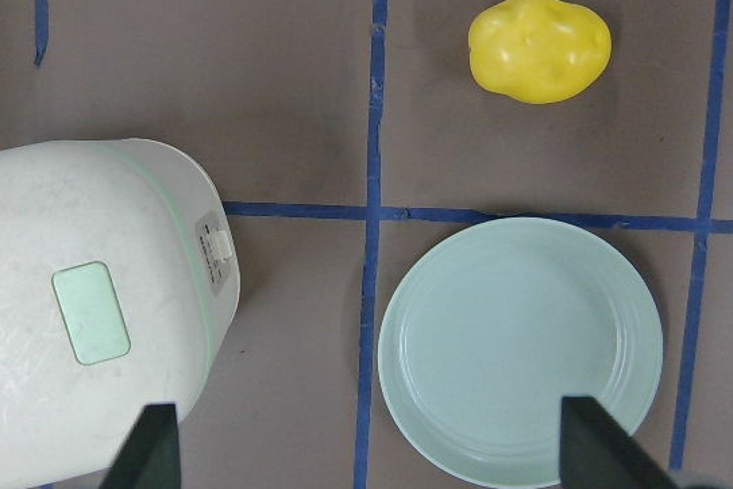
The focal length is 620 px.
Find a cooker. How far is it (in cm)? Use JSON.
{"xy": [46, 320], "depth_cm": 28.2}
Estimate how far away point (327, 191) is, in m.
0.459
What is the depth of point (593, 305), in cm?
45.4
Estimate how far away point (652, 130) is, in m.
0.446
